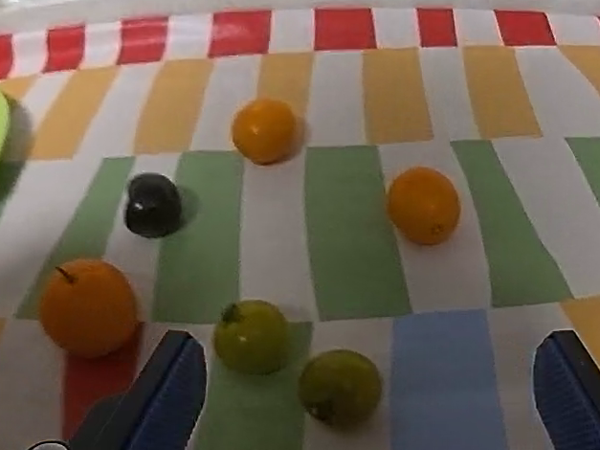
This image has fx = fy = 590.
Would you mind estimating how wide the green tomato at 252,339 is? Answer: I'd put it at 27 mm.
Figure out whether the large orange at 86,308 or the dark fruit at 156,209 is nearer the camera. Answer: Pretty sure it's the large orange.
